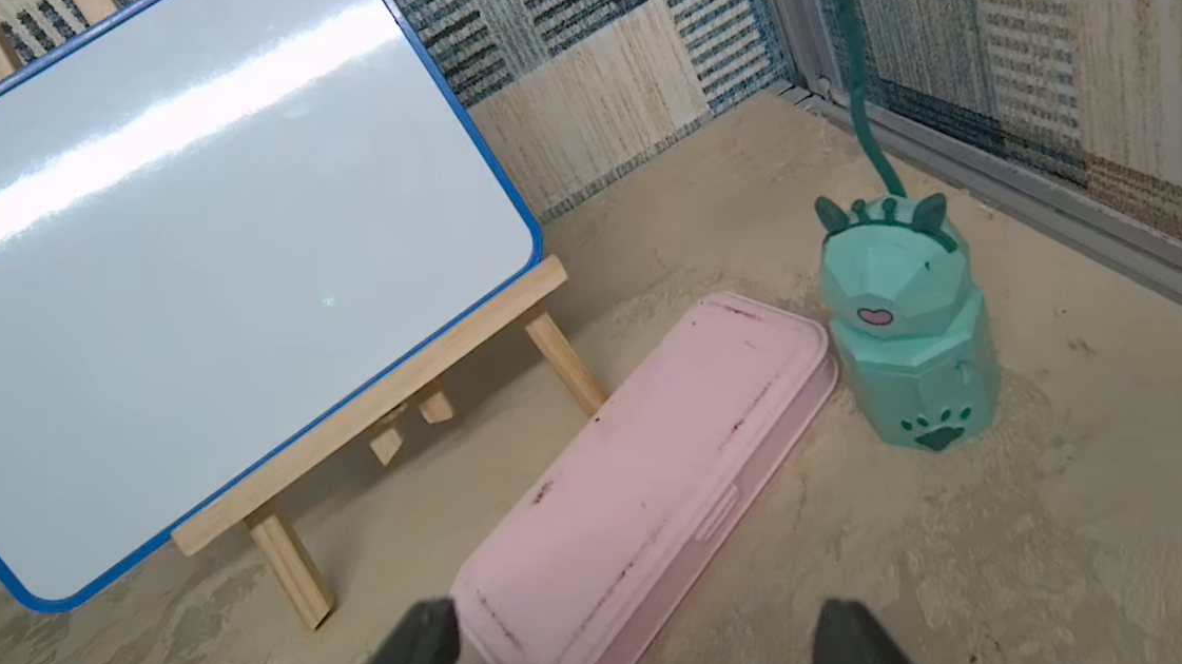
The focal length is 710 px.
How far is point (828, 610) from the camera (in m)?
0.096
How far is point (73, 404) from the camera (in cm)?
34.4
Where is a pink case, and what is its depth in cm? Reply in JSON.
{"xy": [565, 592], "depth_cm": 29.5}
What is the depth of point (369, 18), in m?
0.367
